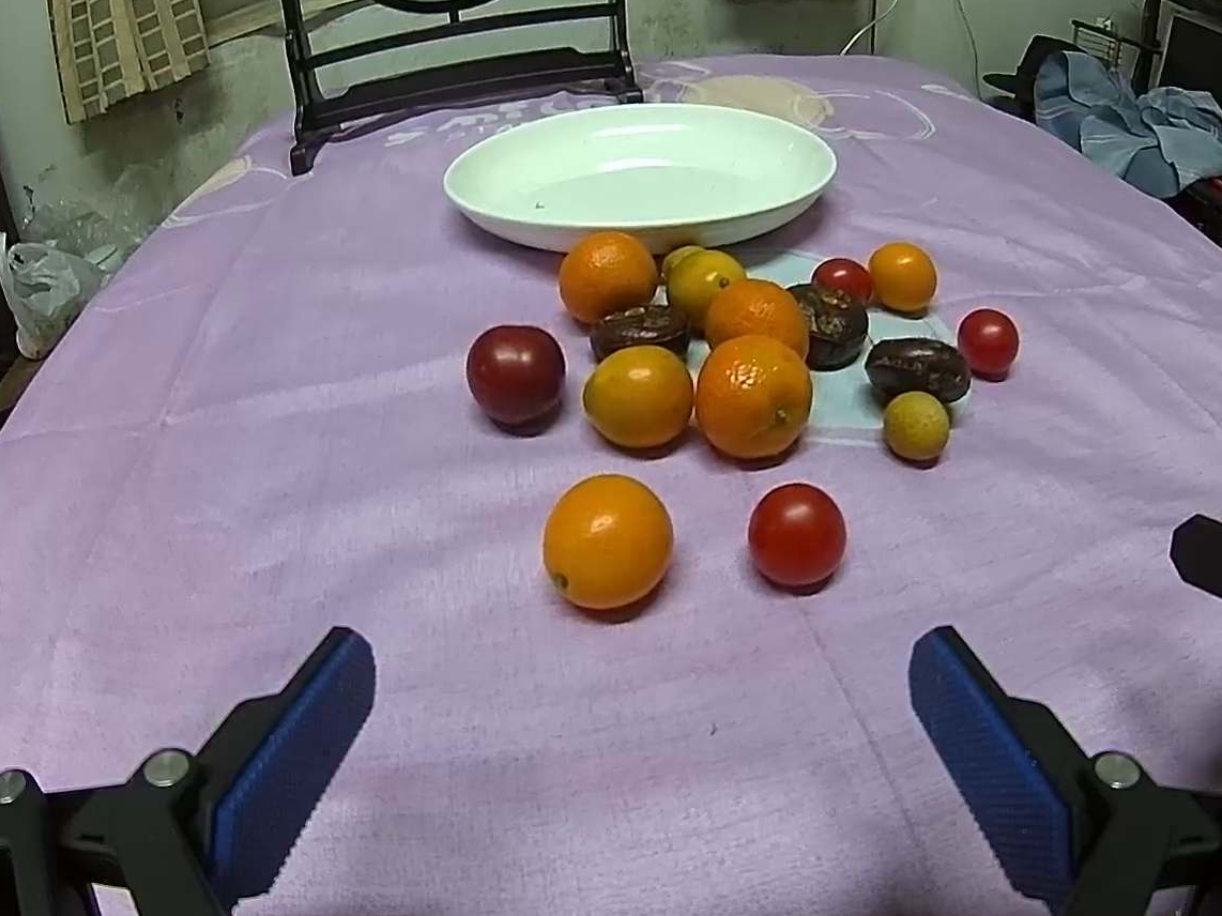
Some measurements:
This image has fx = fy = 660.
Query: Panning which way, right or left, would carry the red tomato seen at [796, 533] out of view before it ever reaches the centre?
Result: Left
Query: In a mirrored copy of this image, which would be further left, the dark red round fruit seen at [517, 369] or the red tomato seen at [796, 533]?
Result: The red tomato
